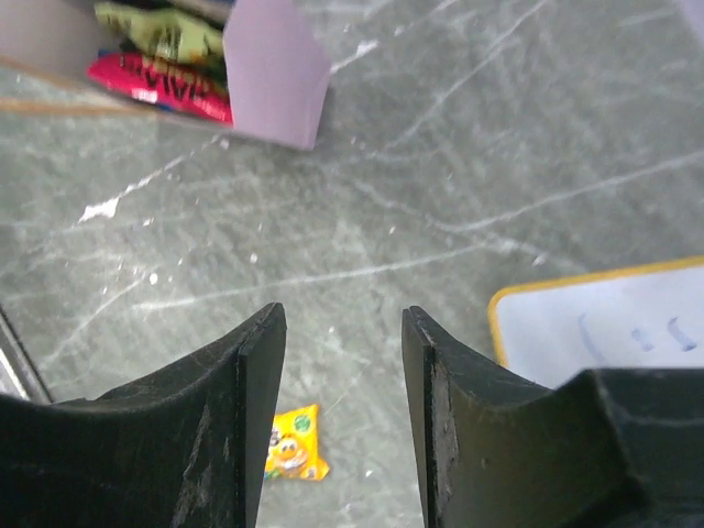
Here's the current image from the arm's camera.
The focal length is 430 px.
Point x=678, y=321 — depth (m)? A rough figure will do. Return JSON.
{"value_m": 0.30}
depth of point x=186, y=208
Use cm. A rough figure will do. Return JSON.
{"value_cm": 40}
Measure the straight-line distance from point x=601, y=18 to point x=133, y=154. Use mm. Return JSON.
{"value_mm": 472}
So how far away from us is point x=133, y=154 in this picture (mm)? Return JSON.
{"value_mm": 407}
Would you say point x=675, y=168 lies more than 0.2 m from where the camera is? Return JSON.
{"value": true}
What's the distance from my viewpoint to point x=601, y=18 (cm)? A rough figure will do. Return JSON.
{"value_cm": 42}
